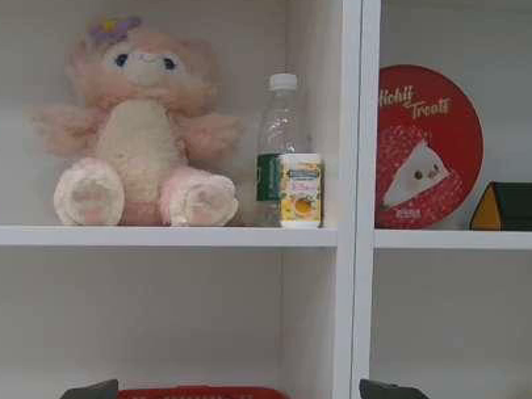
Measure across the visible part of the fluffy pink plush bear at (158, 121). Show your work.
Actual span ≈ 23.9 cm
Edge pixels: (36, 120), (238, 122)
Span in pixels = √((238 - 36)² + (122 - 120)²) = 202 px
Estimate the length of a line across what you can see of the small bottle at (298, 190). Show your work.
Actual span ≈ 4.2 cm
Edge pixels: (281, 190), (321, 190)
Span in pixels = 321 - 281 = 40 px
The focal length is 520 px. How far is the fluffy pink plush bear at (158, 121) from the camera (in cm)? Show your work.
Depth = focal length × actual span / span in pixels = 520 × 23.9 / 202 = 61.5 cm
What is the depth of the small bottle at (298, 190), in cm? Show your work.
Depth = focal length × actual span / span in pixels = 520 × 4.2 / 40 = 54.6 cm
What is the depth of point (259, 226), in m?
0.621
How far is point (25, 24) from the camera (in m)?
0.692
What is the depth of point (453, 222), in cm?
74.0
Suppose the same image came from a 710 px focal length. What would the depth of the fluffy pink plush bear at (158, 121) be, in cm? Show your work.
Depth = focal length × actual span / span in pixels = 710 × 23.9 / 202 = 84.0 cm
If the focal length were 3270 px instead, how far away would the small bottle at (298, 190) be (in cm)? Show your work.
Depth = focal length × actual span / span in pixels = 3270 × 4.2 / 40 = 343.4 cm
